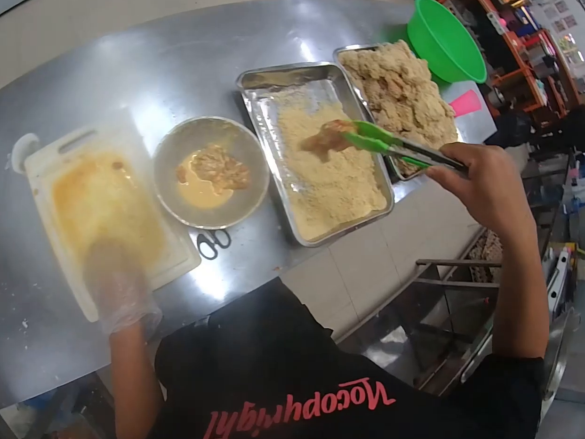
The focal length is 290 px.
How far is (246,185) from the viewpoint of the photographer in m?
0.527

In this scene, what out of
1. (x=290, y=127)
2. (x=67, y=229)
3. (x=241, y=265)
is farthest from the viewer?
(x=290, y=127)

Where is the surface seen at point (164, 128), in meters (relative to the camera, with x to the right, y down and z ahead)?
(-0.248, -0.185, 0.513)

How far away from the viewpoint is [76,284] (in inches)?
15.53

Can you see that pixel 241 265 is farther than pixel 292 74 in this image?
No

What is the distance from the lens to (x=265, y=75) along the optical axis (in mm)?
601

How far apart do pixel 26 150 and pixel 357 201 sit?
71.8cm

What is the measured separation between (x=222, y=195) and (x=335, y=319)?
1.230m

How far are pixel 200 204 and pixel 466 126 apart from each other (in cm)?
113.5

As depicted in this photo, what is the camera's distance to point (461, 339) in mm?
1789

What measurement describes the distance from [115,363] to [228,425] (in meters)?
0.250

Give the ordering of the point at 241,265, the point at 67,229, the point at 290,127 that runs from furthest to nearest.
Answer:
the point at 290,127
the point at 241,265
the point at 67,229

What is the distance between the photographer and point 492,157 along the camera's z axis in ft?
0.798

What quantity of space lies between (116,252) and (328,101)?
0.570 metres

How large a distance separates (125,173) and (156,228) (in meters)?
0.119

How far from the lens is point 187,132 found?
470mm

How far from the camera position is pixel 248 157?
1.713 feet

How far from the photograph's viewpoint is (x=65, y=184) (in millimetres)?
405

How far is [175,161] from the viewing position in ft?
1.587

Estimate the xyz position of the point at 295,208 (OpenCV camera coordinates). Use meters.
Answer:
(0.006, -0.023, 0.578)

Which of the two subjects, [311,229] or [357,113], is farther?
[357,113]

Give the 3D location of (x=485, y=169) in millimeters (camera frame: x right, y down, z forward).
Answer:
(202, -52, 248)
